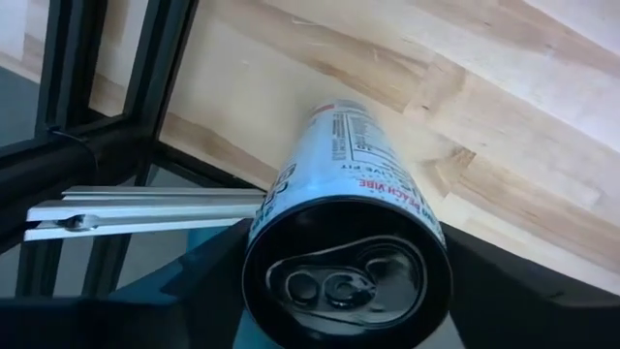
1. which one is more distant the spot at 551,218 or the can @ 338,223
The spot at 551,218.
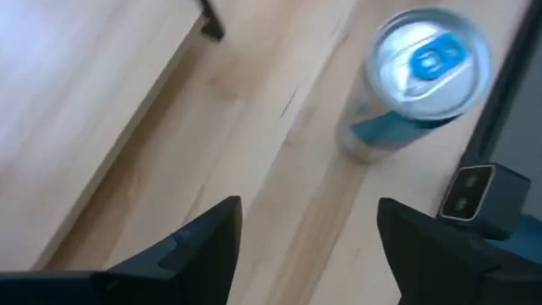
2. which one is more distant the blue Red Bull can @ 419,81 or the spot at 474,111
The spot at 474,111.
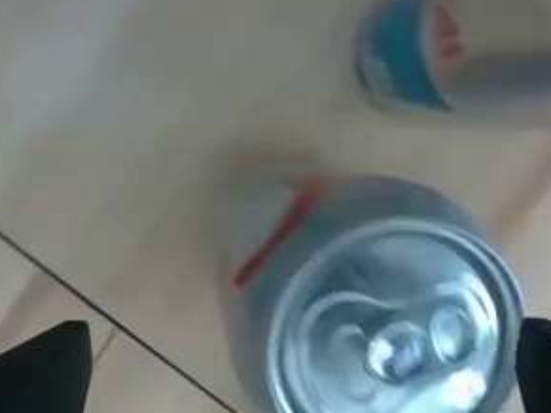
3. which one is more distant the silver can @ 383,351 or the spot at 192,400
The spot at 192,400.
